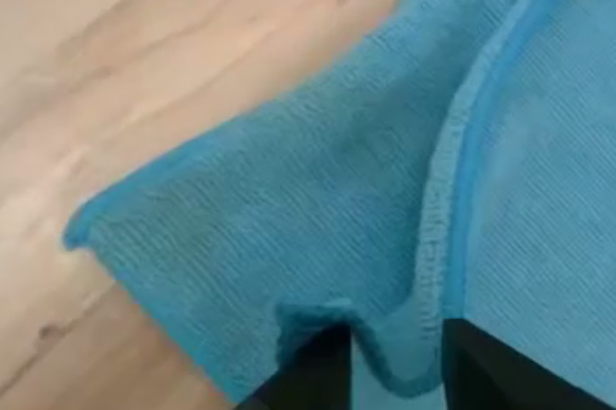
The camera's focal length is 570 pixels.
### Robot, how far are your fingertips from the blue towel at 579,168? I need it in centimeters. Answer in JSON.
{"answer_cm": 11.8}

